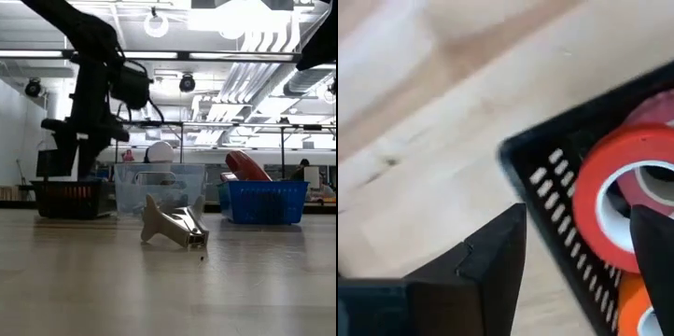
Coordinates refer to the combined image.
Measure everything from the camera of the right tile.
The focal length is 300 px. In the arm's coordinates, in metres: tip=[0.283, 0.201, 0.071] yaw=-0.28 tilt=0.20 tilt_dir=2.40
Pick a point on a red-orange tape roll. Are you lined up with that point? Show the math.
Red-orange tape roll: pixel (651, 187)
Where the gripper would land: (582, 210)
Gap right in the picture ≈ 0.030 m
Gap up in the picture ≈ 0.003 m
Picture right, in the arm's axes = (cos(yaw), sin(yaw)) = (cos(-0.28), sin(-0.28)) = (0.961, -0.276)
Picture up, in the arm's axes = (-sin(yaw), cos(yaw)) = (0.276, 0.961)
Move = gap right × picture right + gap up × picture up = 0.030 × (0.961, -0.276) + 0.003 × (0.276, 0.961) = (0.030, -0.005) m
Target = tip + move = (0.283, 0.201) + (0.030, -0.005) = (0.313, 0.196) m
Distance to move = √(0.030² + (-0.005)²) = 0.030 m
Lined up (within 0.02 m)? 0.030 ≥ 0.02, so no
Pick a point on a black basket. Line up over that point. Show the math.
Black basket: pixel (529, 153)
Where the gripper would land: (582, 210)
Gap right in the picture ≈ -0.023 m
Gap up in the picture ≈ 0.022 m
Picture right, in the arm's axes = (cos(yaw), sin(yaw)) = (cos(-0.28), sin(-0.28)) = (0.961, -0.276)
Picture up, in the arm's axes = (-sin(yaw), cos(yaw)) = (0.276, 0.961)
Move = gap right × picture right + gap up × picture up = -0.023 × (0.961, -0.276) + 0.022 × (0.276, 0.961) = (-0.016, 0.027) m
Target = tip + move = (0.283, 0.201) + (-0.016, 0.027) = (0.267, 0.228) m
Distance to move = √((-0.016)² + 0.027²) = 0.031 m
Lined up before the move (within 0.02 m)? 0.031 ≥ 0.02, so no
